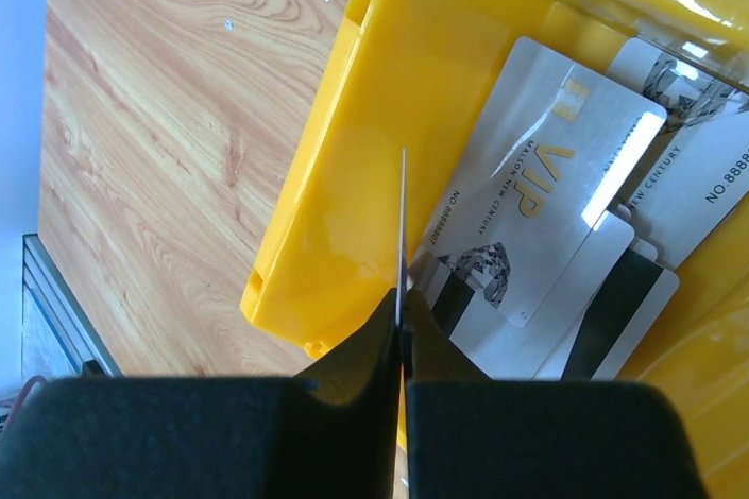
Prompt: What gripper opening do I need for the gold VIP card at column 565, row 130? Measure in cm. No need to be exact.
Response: Around 5 cm.

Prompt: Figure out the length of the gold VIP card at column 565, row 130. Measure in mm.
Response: Around 83 mm.

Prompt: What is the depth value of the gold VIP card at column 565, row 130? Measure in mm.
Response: Around 145 mm.

